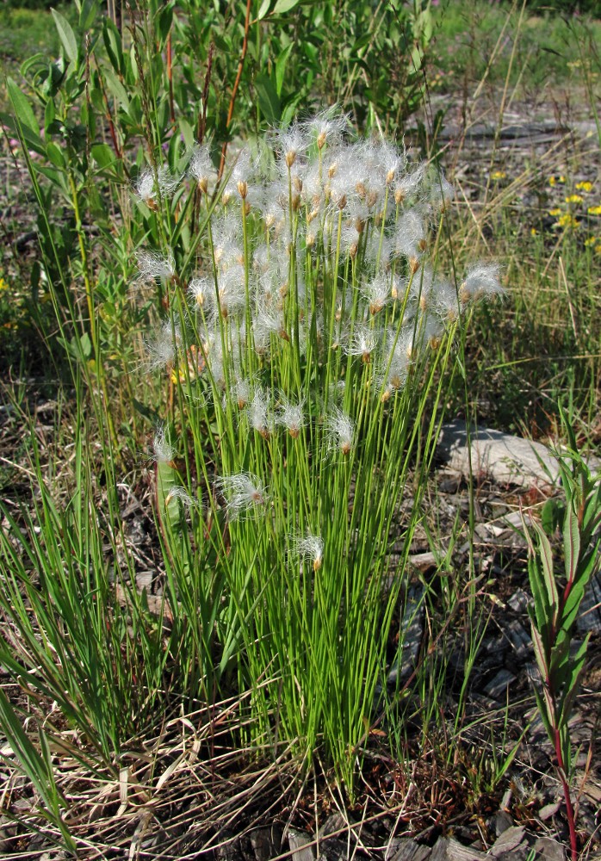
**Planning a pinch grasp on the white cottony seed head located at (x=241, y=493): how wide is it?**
2.2 centimetres

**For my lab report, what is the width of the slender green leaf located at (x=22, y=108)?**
0.8 centimetres

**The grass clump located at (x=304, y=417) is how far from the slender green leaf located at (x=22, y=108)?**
22.0 centimetres

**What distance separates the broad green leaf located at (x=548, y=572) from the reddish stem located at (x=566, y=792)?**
10.2 centimetres

